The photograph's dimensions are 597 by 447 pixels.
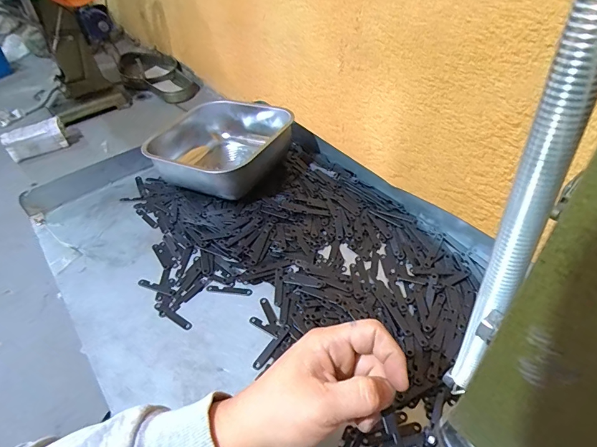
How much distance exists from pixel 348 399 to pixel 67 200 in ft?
1.689

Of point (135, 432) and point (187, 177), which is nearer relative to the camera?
point (135, 432)

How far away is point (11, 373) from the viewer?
130.0 cm

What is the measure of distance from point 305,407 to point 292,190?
349mm

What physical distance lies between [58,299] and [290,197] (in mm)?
1295

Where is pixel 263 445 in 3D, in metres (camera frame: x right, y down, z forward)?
(-0.022, 0.137, 0.244)

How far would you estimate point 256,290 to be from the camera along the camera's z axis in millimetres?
438

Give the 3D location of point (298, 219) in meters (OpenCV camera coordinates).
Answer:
(0.000, -0.005, 0.510)

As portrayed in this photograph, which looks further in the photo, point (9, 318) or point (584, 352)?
point (9, 318)

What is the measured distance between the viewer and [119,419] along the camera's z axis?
281 mm

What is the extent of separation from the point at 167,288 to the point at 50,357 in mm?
1173

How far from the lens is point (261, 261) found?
46.4 centimetres

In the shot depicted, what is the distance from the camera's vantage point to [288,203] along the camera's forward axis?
529 mm

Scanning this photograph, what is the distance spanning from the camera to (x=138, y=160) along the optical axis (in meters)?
0.606

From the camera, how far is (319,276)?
44.1cm

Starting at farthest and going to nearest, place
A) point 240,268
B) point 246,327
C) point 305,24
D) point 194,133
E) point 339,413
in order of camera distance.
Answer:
1. point 305,24
2. point 194,133
3. point 240,268
4. point 246,327
5. point 339,413

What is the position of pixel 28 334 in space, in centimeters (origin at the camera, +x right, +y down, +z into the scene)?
(-92.8, 38.2, 135.8)

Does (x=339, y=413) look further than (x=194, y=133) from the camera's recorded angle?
No

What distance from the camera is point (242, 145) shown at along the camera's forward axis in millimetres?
657

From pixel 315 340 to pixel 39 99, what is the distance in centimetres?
260.2

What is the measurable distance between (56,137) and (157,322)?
2.128m

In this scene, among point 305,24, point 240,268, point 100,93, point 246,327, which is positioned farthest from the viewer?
point 100,93

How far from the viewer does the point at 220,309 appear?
42.5 centimetres
